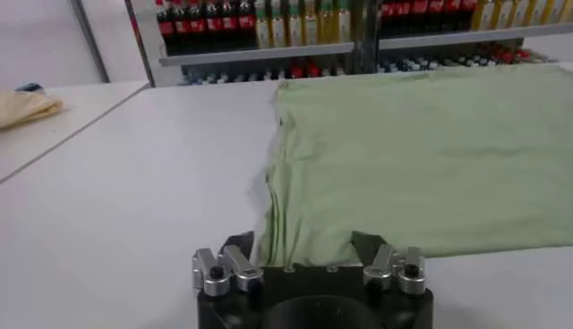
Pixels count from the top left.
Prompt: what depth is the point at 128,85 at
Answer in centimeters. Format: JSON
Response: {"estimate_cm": 67.8}

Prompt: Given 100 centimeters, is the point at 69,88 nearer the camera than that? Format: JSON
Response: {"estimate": true}

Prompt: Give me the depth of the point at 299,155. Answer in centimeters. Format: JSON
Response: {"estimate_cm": 34.1}

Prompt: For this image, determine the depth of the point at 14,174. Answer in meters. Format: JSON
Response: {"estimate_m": 0.350}

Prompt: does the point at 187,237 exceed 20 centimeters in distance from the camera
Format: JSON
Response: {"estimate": true}

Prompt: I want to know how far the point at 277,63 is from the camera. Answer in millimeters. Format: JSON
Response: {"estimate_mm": 1589}

